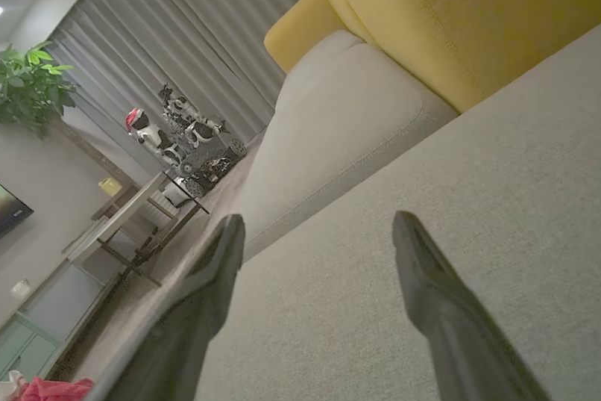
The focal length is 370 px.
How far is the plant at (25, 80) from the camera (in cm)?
311.4
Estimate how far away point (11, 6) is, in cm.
330.3
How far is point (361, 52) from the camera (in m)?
1.337
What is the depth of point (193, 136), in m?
3.631
